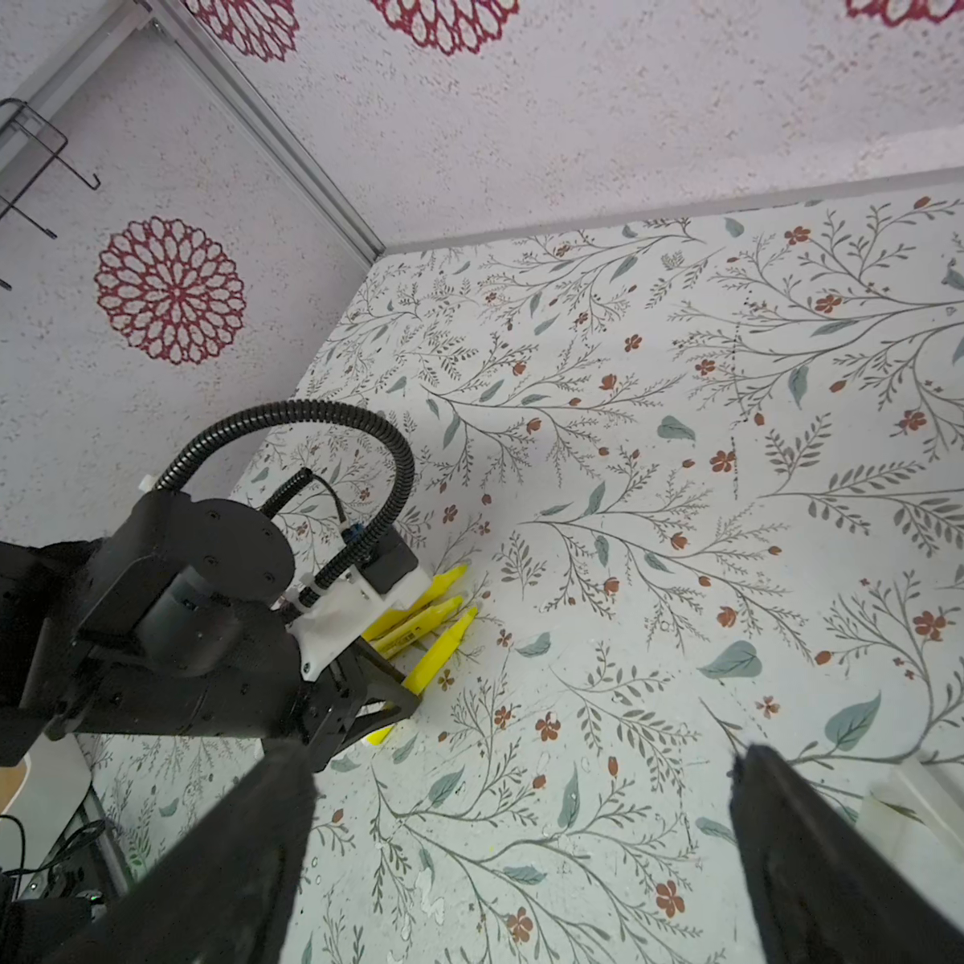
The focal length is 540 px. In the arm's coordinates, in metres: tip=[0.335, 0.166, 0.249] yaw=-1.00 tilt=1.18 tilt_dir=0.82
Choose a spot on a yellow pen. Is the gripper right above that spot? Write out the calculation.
Yellow pen: pixel (419, 677)
Going straight down, the gripper lands at: (776, 862)
Error right in the picture ~ -0.213 m
Error up in the picture ~ 0.106 m
Picture right, in the arm's axes = (cos(yaw), sin(yaw)) = (cos(-1.00), sin(-1.00)) = (0.540, -0.841)
Picture up, in the arm's axes = (-sin(yaw), cos(yaw)) = (0.841, 0.540)
Move = error right * picture right + error up * picture up = -0.213 * (0.540, -0.841) + 0.106 * (0.841, 0.540) = (-0.026, 0.236) m
New position = tip + move = (0.335, 0.166) + (-0.026, 0.236) = (0.309, 0.402) m
Distance to move = sqrt((-0.026)**2 + 0.236**2) = 0.237 m
Lined up (within 0.02 m)? 0.237 >= 0.02, so no
